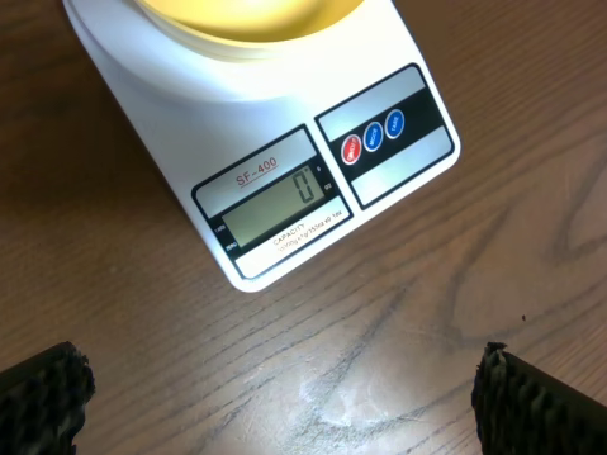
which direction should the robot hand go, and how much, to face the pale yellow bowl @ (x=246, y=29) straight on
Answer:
Left 0.7in, up 2.8in.
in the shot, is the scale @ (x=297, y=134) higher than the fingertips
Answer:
Yes.
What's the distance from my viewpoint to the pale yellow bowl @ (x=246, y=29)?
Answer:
7.3in.
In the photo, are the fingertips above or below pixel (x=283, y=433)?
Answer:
Above.
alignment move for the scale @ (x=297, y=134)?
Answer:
Right 0.2in, up 0.9in.
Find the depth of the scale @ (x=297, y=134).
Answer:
8.2in.
